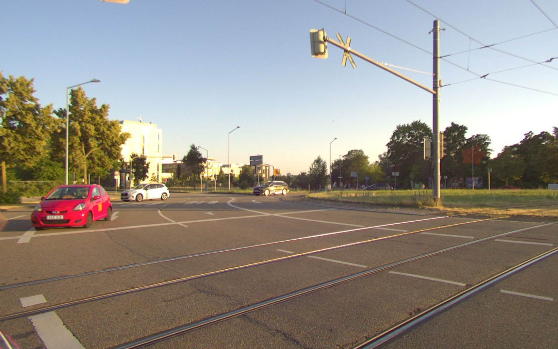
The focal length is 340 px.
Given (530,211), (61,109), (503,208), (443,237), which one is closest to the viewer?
(443,237)

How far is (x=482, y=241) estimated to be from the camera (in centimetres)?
786

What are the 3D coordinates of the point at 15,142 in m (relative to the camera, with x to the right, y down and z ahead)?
(-17.47, -2.07, 22.50)

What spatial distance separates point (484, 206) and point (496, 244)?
11.2m

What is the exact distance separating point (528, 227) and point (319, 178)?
6509 centimetres

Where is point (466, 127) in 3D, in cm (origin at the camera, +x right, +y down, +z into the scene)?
(4356, -1064, 7896)

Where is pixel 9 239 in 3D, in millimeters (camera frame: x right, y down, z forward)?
(-7248, 1708, 9098)

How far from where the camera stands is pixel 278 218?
522 inches

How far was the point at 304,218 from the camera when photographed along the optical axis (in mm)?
12882

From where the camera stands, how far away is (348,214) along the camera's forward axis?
1442cm

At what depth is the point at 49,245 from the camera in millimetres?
8236

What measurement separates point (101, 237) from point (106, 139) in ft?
91.6

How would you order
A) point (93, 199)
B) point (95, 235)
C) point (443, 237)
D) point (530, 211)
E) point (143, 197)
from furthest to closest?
point (143, 197) → point (530, 211) → point (93, 199) → point (95, 235) → point (443, 237)

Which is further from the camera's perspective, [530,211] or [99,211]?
[530,211]

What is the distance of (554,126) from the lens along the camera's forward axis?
6030 centimetres

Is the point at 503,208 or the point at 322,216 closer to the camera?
the point at 322,216

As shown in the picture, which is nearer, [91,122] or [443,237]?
[443,237]

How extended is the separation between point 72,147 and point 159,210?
2148 centimetres

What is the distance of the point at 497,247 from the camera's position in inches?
287

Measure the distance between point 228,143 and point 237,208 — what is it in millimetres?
38147

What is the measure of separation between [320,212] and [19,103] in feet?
76.2

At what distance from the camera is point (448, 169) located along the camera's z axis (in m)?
78.4

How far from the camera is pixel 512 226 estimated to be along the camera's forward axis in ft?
33.2
